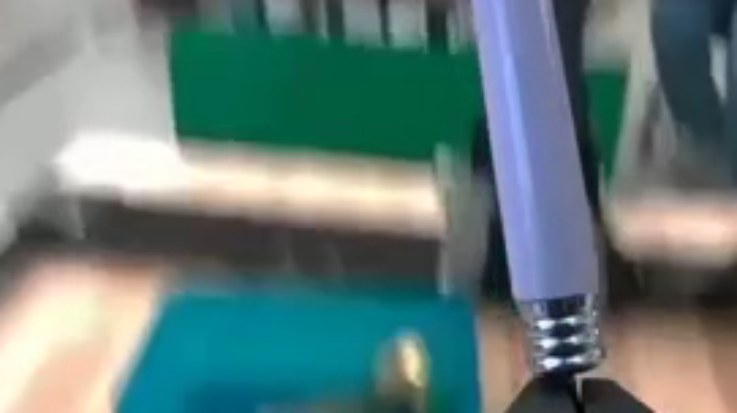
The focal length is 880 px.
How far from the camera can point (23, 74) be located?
3.507m

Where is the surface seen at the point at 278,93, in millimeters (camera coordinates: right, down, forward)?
(-159, -206, 1693)

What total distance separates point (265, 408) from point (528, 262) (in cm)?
46.8

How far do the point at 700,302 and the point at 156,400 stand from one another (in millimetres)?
403

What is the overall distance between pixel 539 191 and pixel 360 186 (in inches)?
27.30

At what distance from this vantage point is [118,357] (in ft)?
1.937

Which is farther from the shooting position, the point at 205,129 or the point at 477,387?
the point at 205,129

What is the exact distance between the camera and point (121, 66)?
3.651 metres

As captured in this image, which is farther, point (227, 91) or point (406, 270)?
point (227, 91)

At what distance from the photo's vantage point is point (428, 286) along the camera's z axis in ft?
2.179

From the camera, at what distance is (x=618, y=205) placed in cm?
77.7

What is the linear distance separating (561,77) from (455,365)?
1.435 feet

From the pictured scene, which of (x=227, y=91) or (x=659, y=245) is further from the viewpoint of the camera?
(x=227, y=91)

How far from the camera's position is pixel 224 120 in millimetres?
1749

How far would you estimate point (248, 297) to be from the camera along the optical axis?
546mm

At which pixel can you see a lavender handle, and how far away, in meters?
(512, 72), 0.104 meters

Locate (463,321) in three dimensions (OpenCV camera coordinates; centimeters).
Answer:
(5.8, 7.0, 52.8)

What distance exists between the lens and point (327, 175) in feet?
2.682
